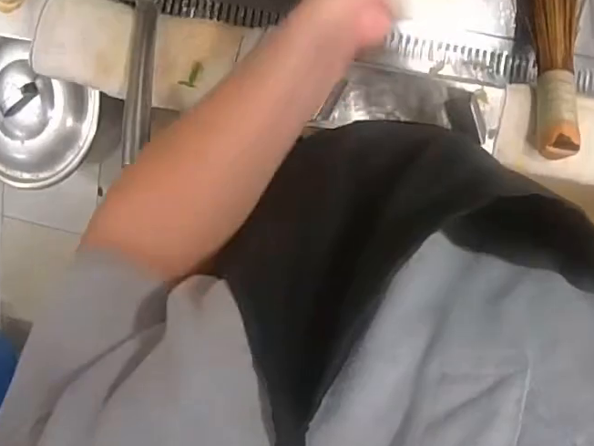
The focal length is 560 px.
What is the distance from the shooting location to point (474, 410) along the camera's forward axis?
0.19 metres

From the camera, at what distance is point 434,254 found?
28.3 centimetres

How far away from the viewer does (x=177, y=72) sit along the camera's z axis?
61.5 centimetres

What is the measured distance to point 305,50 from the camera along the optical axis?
1.220 ft

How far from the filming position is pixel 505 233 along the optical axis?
0.31 metres

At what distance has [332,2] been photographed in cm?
37.2

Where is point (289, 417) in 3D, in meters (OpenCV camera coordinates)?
(-0.005, 0.069, 0.193)

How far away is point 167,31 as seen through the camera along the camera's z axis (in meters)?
0.62

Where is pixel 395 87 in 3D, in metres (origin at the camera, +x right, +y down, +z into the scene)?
(0.113, -0.156, 0.628)

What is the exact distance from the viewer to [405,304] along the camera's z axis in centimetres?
24.7

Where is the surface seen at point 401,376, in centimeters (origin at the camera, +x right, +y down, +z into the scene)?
(3.8, 6.1, 21.2)

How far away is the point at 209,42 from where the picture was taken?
633 mm
